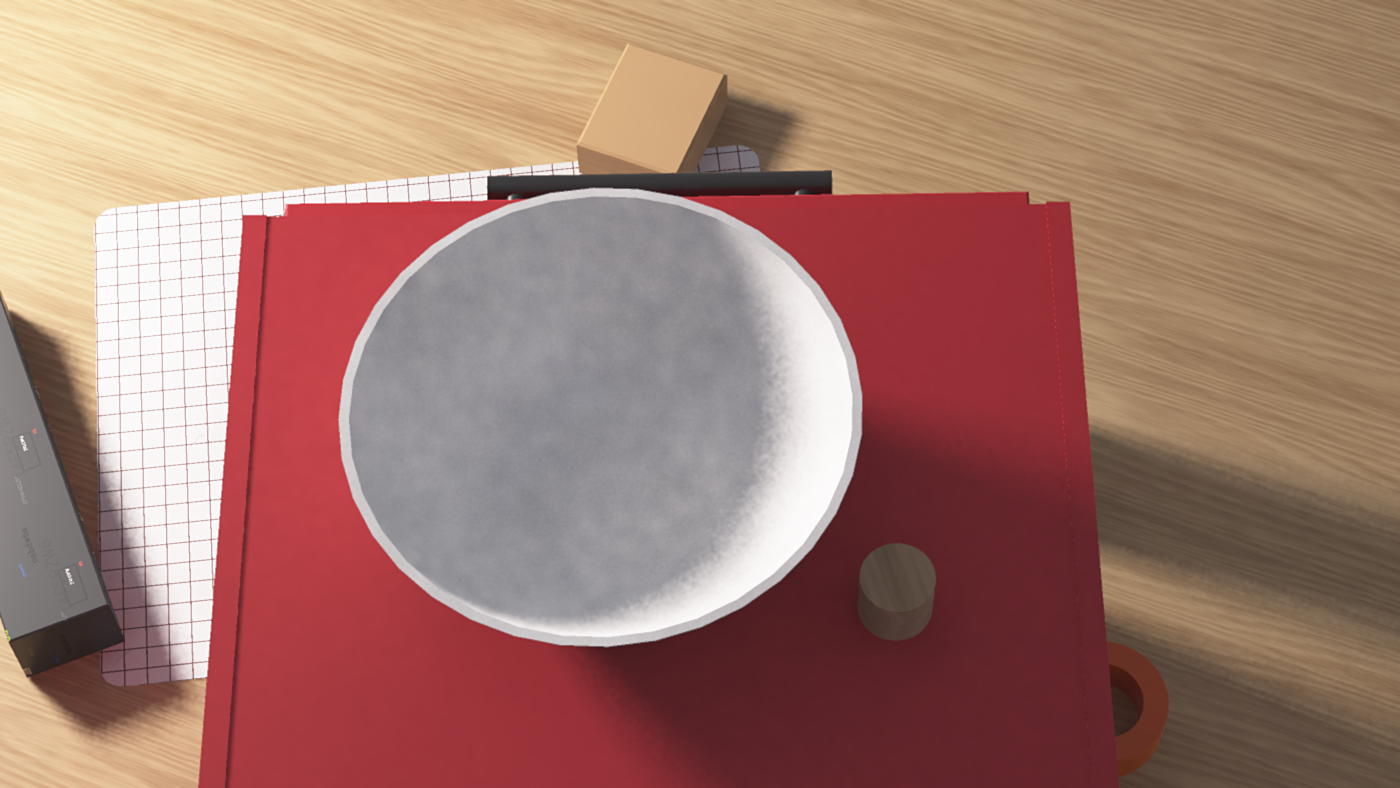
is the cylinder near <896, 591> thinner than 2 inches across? yes
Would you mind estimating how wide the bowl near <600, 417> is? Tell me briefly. roughly 6.1 inches
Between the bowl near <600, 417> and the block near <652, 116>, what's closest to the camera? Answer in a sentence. The bowl is closer to the camera.
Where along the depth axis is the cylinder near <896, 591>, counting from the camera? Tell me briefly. About 34.6 inches from the camera.
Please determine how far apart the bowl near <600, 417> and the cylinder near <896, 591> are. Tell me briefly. Estimated: 4.5 inches.
